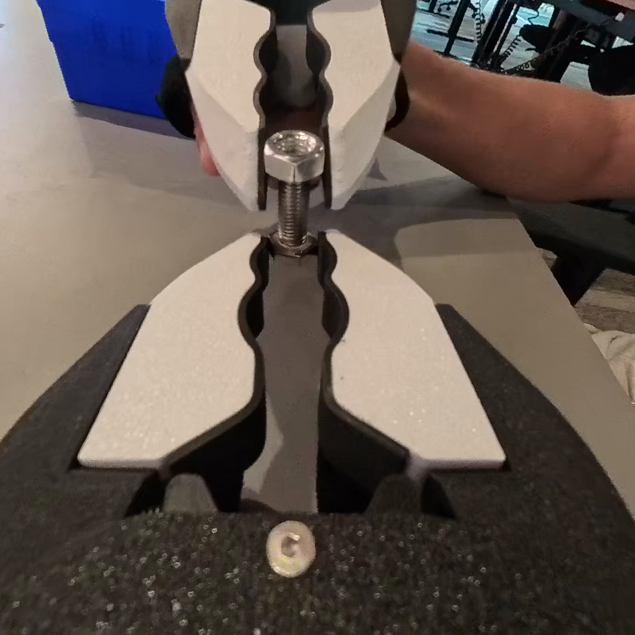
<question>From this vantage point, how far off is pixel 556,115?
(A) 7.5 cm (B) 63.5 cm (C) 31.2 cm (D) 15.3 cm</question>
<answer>(C)</answer>
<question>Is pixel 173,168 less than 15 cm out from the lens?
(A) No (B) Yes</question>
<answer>(A)</answer>
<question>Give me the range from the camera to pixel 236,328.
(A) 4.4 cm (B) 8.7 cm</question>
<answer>(B)</answer>
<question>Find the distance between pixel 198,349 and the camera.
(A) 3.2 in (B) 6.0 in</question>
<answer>(A)</answer>
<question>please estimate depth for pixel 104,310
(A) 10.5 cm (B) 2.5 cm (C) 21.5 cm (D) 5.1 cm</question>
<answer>(C)</answer>
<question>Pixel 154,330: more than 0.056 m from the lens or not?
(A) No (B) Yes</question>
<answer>(B)</answer>
